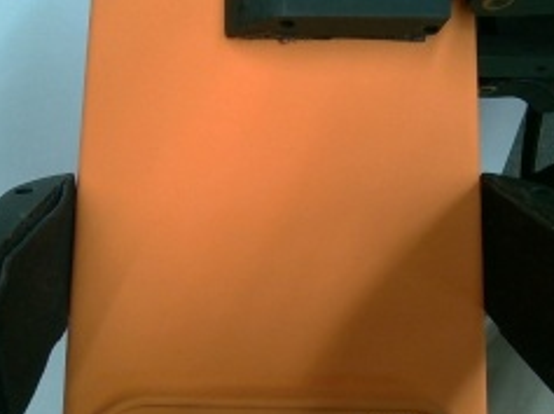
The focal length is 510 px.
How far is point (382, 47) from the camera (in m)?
0.091
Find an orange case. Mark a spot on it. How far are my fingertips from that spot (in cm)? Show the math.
Where the fingertips would meet: at (288, 212), depth ≈ 11.2 cm
Orange case: at (279, 307), depth ≈ 8.3 cm
Forward = object depth - fingertip depth = 8.3 - 11.2 = -2.9 cm
Right of the fingertips ≈ -0.4 cm
Down from the fingertips ≈ 1.5 cm
Distance = sqrt(forward^2 + right^2 + down^2) = sqrt((-2.9)^2 + (-0.4)^2 + 1.5^2) = 3.3 cm
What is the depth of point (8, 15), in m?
0.198
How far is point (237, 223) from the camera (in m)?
0.086
